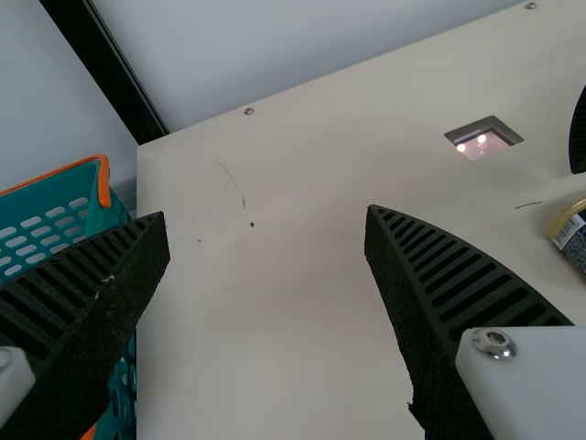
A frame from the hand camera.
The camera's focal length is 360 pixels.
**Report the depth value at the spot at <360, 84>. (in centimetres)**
48.5 cm.

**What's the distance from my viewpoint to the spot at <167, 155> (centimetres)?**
47.7 cm.

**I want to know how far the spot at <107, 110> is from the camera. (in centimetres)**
50.4 cm.

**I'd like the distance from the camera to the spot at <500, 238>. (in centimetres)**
30.3 cm.

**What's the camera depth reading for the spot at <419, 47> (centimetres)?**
51.2 cm.

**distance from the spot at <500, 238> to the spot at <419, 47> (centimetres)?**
33.5 cm.

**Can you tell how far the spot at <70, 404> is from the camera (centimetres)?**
7.7 cm.

